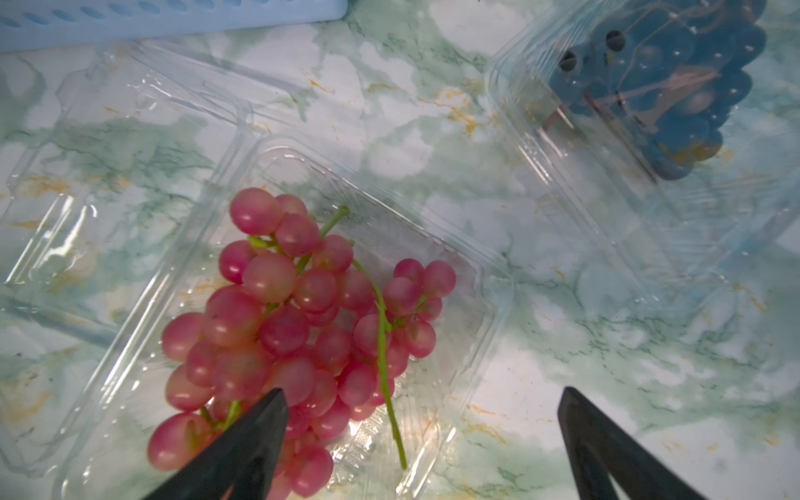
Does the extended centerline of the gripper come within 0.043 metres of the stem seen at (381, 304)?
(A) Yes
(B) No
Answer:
(A)
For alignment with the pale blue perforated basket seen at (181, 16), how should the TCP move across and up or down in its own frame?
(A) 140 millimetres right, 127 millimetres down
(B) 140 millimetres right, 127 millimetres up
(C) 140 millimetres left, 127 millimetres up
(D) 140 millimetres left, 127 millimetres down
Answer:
(C)
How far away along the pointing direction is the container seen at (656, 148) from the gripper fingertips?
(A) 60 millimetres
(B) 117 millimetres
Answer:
(B)
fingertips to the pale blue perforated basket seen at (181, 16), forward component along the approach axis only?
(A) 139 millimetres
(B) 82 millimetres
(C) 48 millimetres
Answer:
(A)
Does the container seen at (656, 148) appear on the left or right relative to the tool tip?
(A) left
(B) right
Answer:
(B)
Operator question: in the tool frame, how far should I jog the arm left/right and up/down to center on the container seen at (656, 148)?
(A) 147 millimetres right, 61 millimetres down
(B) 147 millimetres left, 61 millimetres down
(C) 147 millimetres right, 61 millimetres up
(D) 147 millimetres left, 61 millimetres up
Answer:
(C)
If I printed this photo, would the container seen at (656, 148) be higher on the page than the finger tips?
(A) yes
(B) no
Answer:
(A)
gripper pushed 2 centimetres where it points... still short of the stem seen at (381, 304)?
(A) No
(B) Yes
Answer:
(B)
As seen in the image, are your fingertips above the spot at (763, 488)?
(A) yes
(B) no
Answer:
(A)
